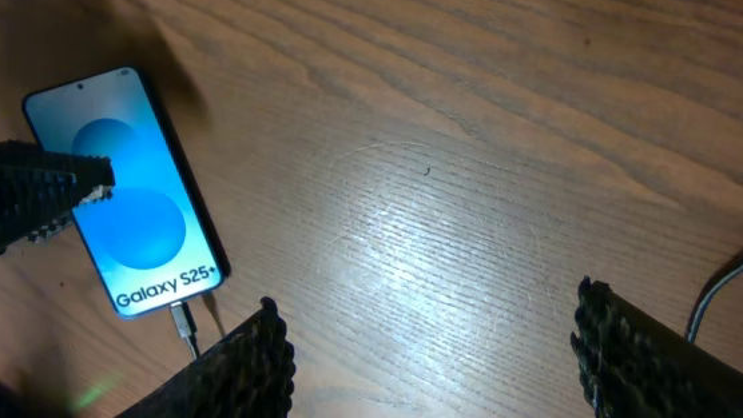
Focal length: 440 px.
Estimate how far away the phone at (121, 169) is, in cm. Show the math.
Physical size ~ 15.6 cm
Opposite edges: (80, 80), (181, 299)
Size in the image = sqrt((181 - 80)**2 + (299 - 80)**2) = 241 px
Distance = focal length * physical size / size in the image = 440 * 15.6 / 241 = 28.5 cm
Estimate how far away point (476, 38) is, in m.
0.217
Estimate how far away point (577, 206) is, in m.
0.223
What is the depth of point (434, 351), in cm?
26.7
